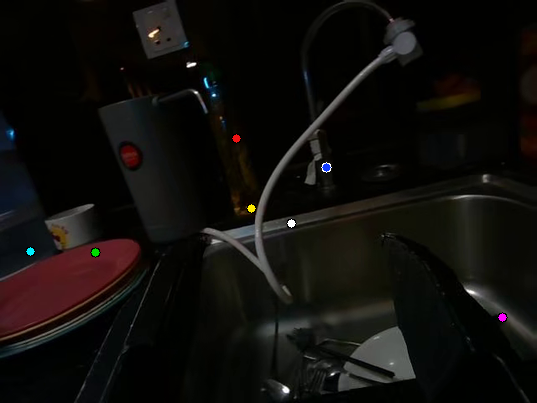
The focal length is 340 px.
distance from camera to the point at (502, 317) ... 0.525 meters
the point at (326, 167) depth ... 0.602 meters
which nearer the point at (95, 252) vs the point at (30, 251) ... the point at (95, 252)
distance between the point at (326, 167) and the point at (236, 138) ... 0.167 meters
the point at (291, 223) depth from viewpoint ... 0.602 meters
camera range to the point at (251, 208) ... 0.640 meters
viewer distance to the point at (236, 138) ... 0.603 meters
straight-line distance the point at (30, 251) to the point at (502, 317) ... 0.802 meters
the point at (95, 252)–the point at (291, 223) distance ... 0.323 meters
